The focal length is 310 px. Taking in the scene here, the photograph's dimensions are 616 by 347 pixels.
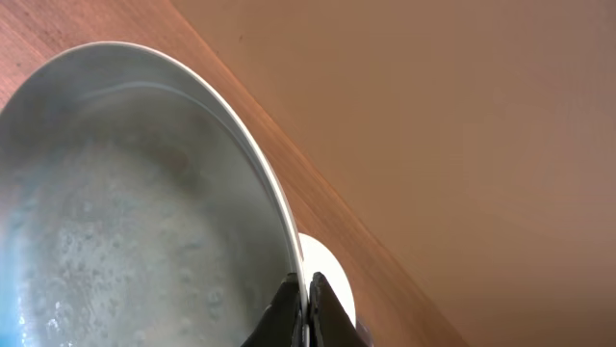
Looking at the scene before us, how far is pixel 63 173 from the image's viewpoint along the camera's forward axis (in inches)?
4.85

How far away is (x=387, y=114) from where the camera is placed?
51.1cm

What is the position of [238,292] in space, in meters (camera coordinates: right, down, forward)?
(-0.022, 0.040, 0.105)

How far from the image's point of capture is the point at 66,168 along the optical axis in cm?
12.2

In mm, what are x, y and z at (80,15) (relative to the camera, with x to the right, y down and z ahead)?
(-287, -199, 394)

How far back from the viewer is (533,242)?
1.754 feet

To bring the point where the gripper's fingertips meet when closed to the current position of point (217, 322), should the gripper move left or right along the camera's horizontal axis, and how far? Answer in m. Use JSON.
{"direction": "left", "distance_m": 0.031}

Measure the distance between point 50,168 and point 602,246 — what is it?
2.291ft

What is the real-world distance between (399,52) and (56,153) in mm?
443

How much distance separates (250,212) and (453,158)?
0.490 metres

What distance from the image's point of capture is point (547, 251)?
53.4cm

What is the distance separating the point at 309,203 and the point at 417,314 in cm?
31.9

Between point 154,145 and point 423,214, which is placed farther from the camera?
point 423,214

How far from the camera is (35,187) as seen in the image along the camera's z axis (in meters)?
0.129

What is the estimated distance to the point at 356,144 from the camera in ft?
1.824

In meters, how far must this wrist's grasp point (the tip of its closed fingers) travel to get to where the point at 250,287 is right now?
0.020

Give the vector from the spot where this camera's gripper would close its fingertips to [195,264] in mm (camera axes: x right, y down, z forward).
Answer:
(-37, -3, 12)

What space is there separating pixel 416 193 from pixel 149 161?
52.4cm

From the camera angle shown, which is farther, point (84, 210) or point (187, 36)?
point (187, 36)

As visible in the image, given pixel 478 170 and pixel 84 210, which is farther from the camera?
pixel 478 170

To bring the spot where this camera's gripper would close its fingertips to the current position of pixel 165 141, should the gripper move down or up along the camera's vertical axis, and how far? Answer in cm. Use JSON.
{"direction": "up", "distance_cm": 4.5}

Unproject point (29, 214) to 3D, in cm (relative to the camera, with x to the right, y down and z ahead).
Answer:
(-11.6, 1.8, 13.0)

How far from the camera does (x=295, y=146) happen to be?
595mm

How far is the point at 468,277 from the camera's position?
2.024 feet

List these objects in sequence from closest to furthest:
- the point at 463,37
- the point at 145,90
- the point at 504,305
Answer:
the point at 145,90
the point at 463,37
the point at 504,305

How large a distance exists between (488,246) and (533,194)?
128 millimetres

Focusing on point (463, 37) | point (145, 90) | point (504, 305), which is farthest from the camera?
point (504, 305)
